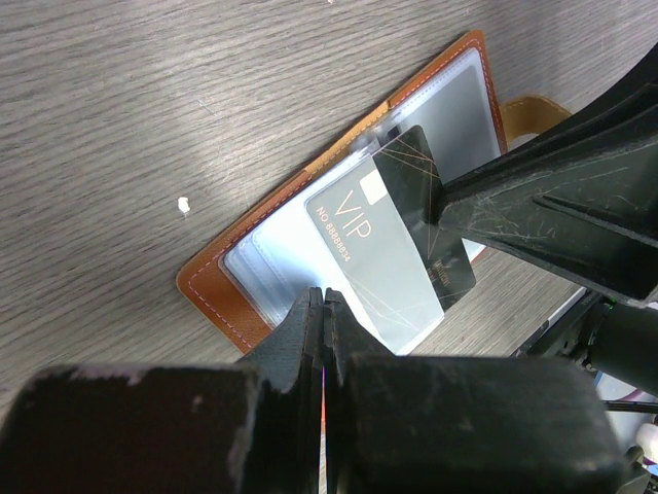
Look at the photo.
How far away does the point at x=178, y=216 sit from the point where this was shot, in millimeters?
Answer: approximately 123 millimeters
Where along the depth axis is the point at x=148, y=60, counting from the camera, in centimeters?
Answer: approximately 10.7 centimeters
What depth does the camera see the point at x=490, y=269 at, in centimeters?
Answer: approximately 23.3 centimeters
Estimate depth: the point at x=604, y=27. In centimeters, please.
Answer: approximately 23.1 centimeters
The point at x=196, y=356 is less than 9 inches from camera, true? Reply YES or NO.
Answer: YES
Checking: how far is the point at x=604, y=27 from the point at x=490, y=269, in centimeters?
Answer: approximately 15.4 centimeters
